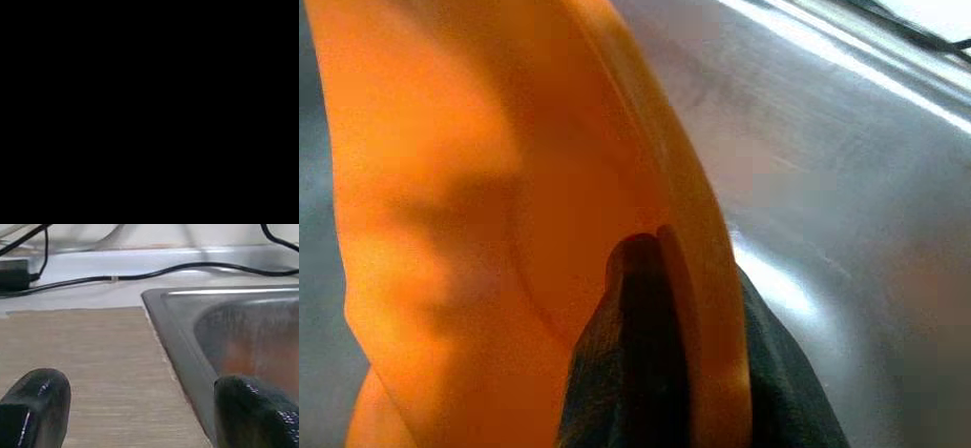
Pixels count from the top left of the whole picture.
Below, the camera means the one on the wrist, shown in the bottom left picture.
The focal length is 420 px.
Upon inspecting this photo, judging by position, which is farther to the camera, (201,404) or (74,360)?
(74,360)

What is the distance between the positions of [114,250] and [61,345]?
0.239 metres

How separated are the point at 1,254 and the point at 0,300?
0.175ft

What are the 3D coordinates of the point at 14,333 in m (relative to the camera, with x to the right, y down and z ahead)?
(-0.125, -0.002, 0.376)

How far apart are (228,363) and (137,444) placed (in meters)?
0.288

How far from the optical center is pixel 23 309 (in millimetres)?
445

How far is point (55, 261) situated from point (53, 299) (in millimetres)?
83

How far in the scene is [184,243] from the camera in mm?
569

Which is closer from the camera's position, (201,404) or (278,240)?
(201,404)

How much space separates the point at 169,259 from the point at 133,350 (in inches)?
9.73

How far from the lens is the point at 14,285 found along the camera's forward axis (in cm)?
48.4

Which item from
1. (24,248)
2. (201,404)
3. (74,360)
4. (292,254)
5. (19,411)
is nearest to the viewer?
(19,411)

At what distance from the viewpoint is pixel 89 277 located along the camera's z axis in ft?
1.709

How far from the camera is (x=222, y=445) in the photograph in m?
0.102

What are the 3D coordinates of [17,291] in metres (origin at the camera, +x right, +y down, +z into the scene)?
(-0.156, -0.052, 0.482)

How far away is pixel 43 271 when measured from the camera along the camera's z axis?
0.521 m

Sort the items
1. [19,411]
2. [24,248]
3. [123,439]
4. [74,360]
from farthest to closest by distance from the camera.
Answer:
[24,248]
[74,360]
[123,439]
[19,411]

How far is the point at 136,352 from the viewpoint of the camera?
0.344 meters

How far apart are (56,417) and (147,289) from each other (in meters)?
0.423

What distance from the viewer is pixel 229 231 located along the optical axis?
571mm

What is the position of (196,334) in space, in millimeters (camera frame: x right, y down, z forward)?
(46, -1, 424)

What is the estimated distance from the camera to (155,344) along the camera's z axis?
0.359m

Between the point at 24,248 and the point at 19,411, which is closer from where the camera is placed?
the point at 19,411
